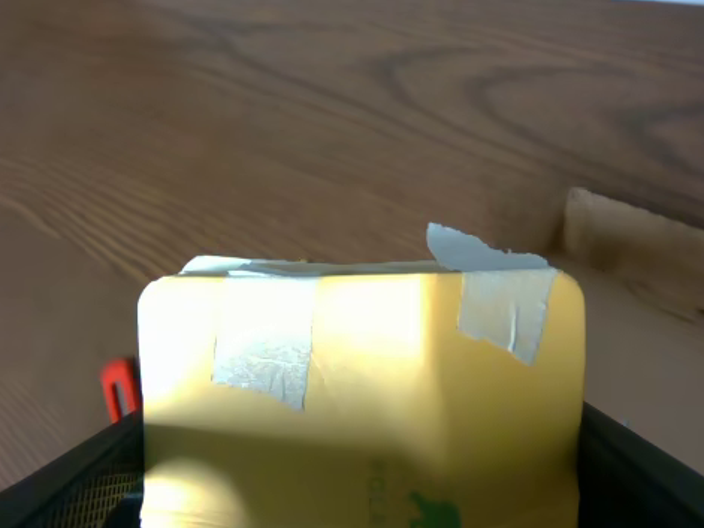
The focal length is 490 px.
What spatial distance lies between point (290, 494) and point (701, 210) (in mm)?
301

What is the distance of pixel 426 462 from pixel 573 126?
31.0 cm

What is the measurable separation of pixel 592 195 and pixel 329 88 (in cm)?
23.2

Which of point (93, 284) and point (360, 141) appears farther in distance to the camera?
point (93, 284)

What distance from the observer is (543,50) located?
354 mm

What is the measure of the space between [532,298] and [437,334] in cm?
1.6

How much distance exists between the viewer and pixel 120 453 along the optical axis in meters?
0.083

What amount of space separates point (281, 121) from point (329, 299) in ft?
1.213

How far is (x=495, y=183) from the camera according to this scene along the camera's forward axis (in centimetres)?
32.8

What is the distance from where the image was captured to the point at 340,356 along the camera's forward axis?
7.8 cm

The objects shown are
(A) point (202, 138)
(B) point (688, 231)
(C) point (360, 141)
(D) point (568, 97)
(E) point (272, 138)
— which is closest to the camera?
(B) point (688, 231)

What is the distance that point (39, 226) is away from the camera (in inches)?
18.96

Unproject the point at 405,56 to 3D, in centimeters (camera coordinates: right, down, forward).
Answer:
(4.5, -17.2, 39.9)

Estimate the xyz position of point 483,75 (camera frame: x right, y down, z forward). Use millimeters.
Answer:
(100, -143, 364)

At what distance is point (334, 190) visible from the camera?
1.225 ft

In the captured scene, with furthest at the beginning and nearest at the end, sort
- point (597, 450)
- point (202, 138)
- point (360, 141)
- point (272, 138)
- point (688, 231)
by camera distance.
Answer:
point (202, 138), point (272, 138), point (360, 141), point (688, 231), point (597, 450)

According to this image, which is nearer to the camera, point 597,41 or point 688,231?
point 688,231

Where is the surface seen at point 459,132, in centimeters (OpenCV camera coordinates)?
(7.9, -9.7, 35.3)

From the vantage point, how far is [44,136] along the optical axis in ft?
1.766

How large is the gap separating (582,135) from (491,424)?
0.298 m

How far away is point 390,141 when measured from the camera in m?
0.372

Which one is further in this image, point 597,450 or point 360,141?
point 360,141

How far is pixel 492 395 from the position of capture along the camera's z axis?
2.99 inches
